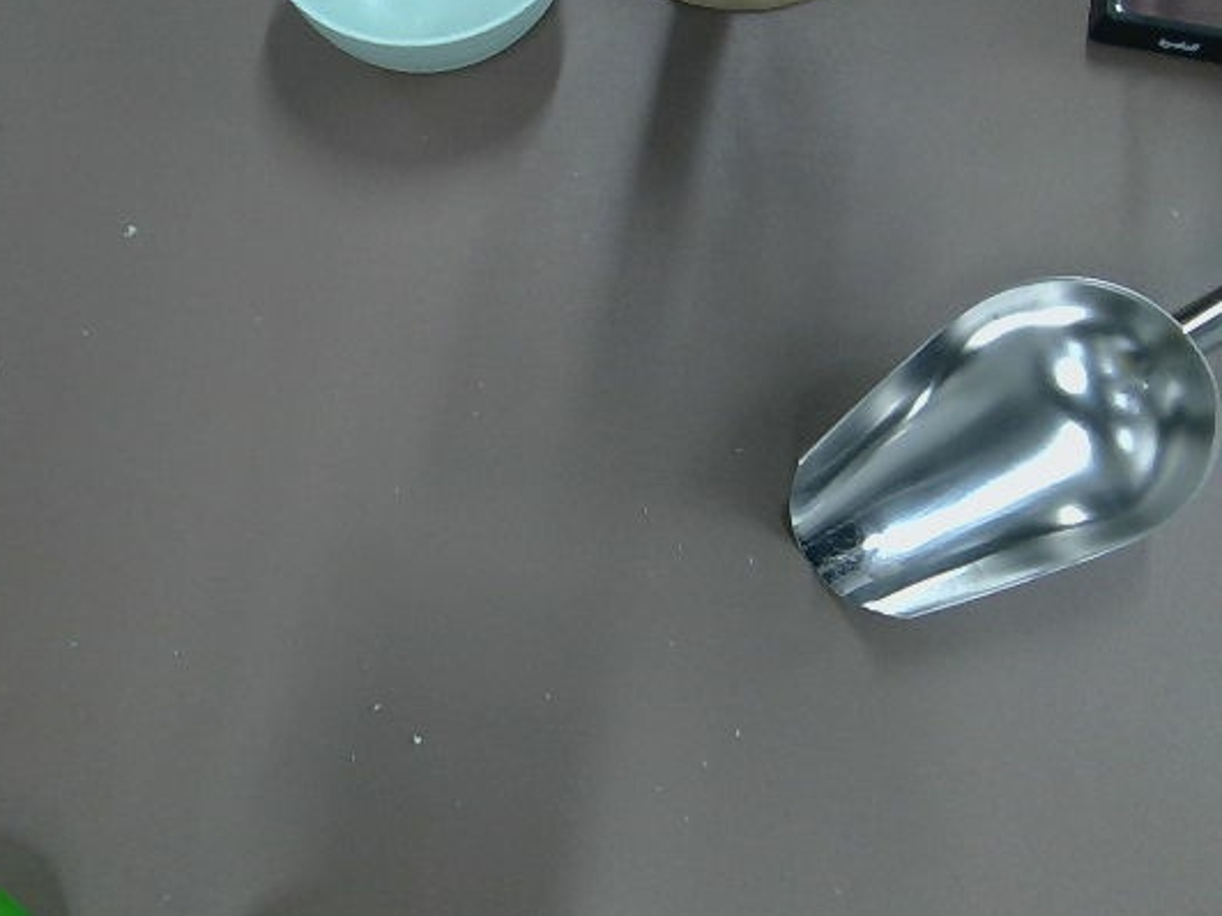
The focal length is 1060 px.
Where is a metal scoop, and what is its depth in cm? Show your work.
Position in the image: (1045, 431)
Edge pixels: (971, 308), (1061, 566)
Size in the image = sqrt((1061 - 971)^2 + (566 - 308)^2) = 273 px
True size: about 9.7 cm
Depth = focal length * true size / size in the image = 1060 * 9.7 / 273 = 37.7 cm
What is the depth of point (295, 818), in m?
0.394
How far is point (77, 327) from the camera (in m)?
0.457
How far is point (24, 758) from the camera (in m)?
0.407
